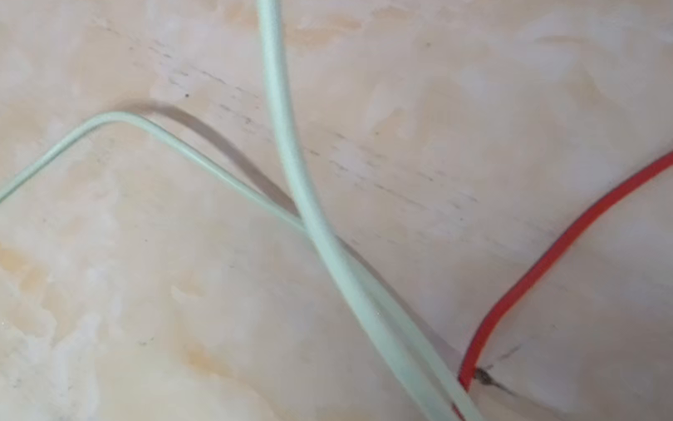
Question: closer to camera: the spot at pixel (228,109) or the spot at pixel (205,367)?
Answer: spot at pixel (205,367)

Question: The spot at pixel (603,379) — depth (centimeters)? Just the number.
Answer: 19.2

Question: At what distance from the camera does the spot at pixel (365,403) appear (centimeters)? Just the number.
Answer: 19.0

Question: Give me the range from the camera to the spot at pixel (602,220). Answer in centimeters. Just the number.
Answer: 20.8

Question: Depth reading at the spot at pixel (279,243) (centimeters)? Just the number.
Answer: 20.8

